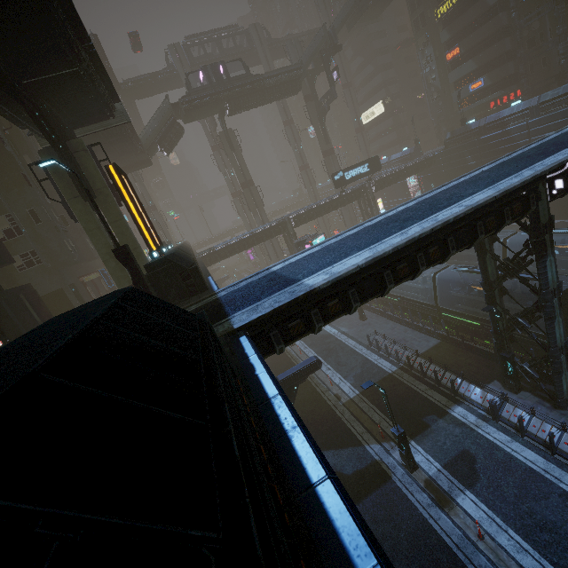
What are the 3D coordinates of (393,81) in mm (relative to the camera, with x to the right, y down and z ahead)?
(24085, -44562, 62406)

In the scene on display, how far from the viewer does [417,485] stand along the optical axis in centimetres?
1347

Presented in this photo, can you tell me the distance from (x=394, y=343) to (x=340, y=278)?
58.0 feet

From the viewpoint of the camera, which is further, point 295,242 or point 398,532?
point 295,242

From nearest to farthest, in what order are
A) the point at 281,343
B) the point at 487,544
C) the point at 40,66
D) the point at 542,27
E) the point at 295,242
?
the point at 281,343 < the point at 487,544 < the point at 40,66 < the point at 295,242 < the point at 542,27

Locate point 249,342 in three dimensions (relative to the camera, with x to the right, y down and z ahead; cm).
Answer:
(-73, 125, 610)

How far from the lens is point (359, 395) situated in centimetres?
2012

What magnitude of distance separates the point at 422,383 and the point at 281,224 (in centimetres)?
2625

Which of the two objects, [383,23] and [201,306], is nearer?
[201,306]

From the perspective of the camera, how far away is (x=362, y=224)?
496 inches

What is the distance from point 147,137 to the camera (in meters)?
36.0

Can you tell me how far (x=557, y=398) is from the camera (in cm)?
1391

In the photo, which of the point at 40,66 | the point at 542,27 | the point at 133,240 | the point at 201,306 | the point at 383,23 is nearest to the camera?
the point at 201,306

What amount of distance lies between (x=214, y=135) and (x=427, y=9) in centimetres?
4138

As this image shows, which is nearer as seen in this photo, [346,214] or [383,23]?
[346,214]

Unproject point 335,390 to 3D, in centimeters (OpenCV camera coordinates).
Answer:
(386, 810, 2150)

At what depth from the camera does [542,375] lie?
15.7m

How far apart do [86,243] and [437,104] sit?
61.0 meters

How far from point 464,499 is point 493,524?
1.21 m

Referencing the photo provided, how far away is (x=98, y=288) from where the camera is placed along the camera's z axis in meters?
31.2

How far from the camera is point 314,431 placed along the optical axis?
1869 cm

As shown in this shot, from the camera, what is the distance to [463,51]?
4344cm

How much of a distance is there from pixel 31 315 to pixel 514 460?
2697 centimetres
